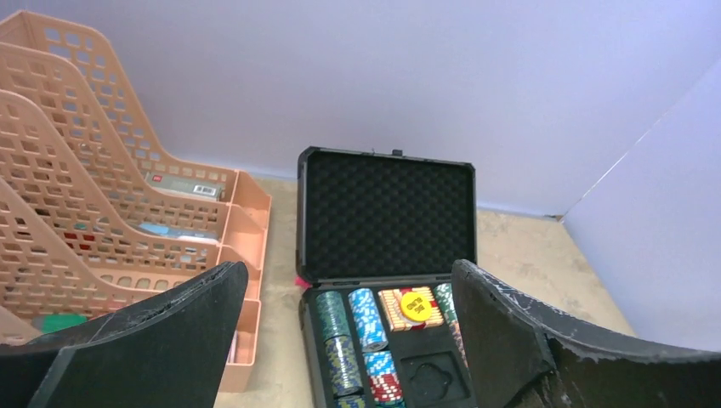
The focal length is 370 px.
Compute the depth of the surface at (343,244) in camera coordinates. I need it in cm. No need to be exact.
59
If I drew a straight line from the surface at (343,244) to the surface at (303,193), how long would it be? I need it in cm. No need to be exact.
11
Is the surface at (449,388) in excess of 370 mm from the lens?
Yep
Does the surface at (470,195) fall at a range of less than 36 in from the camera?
Yep
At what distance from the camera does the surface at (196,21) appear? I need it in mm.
547
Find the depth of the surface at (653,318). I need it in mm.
788
